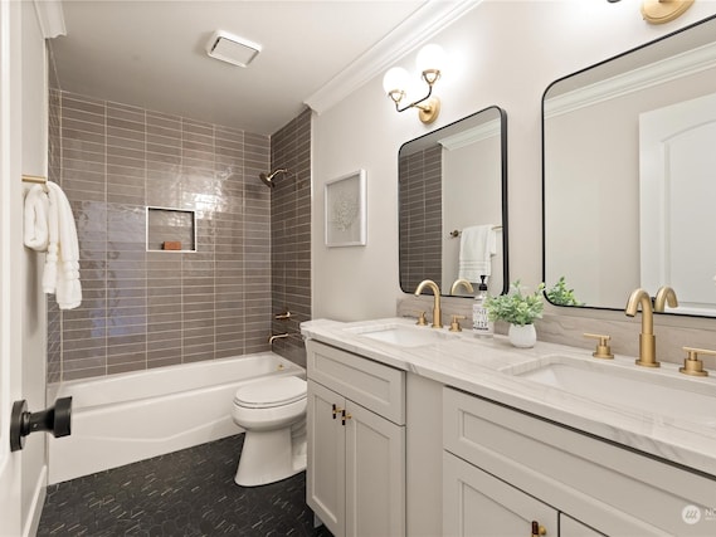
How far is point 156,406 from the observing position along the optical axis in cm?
253

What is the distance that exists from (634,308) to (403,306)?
1.14 meters

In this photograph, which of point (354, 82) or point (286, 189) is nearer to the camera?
point (354, 82)

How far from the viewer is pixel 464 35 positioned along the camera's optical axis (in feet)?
5.47

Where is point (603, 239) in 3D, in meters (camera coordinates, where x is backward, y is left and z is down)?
(-1.21, -0.81, -0.09)

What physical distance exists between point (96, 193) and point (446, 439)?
3004mm

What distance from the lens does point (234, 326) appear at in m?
3.37

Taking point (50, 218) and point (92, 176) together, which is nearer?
point (50, 218)

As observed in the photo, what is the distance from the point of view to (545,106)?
1.35 metres

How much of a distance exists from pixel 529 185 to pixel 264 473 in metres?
2.02

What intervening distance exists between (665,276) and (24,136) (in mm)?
2236

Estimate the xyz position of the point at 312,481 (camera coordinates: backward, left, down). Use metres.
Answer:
(-1.71, 0.20, 0.96)

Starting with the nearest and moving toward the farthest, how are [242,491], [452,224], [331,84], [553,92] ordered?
1. [553,92]
2. [452,224]
3. [242,491]
4. [331,84]

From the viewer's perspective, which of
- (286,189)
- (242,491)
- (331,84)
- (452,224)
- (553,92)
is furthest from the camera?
(286,189)

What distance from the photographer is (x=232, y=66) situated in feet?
7.63

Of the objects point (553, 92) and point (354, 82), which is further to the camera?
point (354, 82)

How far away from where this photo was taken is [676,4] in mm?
1038

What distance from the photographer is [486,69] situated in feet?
5.17

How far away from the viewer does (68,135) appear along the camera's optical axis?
276cm

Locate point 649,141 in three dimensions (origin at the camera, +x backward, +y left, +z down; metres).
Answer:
(-1.10, -0.87, -0.38)

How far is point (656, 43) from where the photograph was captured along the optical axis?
1.08 m

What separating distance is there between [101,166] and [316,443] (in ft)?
8.47

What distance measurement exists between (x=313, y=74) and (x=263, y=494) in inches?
97.0
